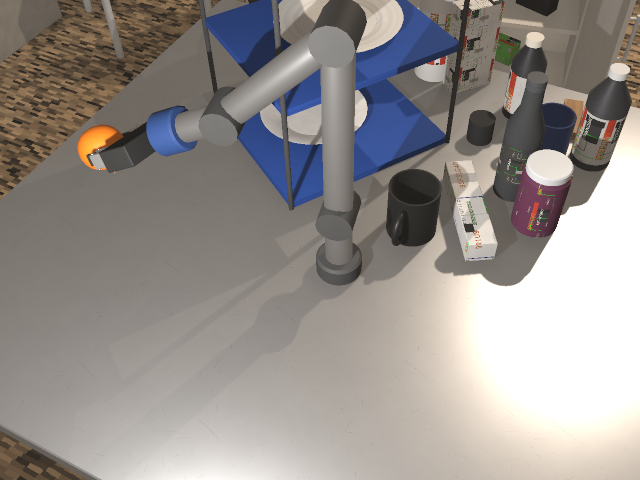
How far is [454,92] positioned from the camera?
1.232m

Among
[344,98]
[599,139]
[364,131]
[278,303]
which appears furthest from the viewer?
[364,131]

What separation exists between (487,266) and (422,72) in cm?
48.3

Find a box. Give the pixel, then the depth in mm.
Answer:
[475, 43], 1339 mm

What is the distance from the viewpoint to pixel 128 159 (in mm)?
957

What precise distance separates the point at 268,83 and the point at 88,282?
0.468 meters

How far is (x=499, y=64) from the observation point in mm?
2667

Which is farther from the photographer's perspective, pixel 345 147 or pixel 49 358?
pixel 49 358

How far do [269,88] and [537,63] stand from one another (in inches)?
23.54

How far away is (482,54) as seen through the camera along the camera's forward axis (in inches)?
53.75

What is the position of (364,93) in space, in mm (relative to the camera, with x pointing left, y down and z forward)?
(-86, -282, 1399)

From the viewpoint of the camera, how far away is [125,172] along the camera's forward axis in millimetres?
1289

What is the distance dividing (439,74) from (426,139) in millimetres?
190

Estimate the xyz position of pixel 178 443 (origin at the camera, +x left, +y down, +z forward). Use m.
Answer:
(0.185, 0.266, 0.949)

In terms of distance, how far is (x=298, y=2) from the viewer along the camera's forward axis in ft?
4.054

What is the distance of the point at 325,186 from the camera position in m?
0.982

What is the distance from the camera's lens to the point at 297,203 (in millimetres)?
1220

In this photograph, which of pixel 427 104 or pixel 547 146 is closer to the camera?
pixel 547 146
